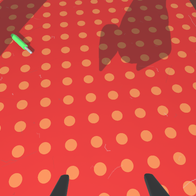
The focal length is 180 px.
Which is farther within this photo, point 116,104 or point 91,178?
point 116,104

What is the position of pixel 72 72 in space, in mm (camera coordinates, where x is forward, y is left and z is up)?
(281, 41, 41)

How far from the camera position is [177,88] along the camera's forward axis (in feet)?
0.890

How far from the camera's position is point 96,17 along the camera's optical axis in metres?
0.350

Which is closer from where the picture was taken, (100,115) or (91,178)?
(91,178)

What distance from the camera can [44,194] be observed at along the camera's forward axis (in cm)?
19.7

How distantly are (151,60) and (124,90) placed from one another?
0.078 metres

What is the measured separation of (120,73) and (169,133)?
0.114m

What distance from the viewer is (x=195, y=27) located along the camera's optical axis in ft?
1.117

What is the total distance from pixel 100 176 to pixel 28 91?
0.518 ft

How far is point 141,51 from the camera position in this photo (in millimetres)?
307

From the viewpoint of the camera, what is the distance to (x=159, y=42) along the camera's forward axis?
0.319 metres

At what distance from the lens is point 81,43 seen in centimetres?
31.3

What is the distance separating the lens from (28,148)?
221 mm

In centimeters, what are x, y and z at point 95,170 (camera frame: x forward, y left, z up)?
(21.1, 0.4, -8.7)

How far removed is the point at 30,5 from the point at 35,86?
0.203 metres
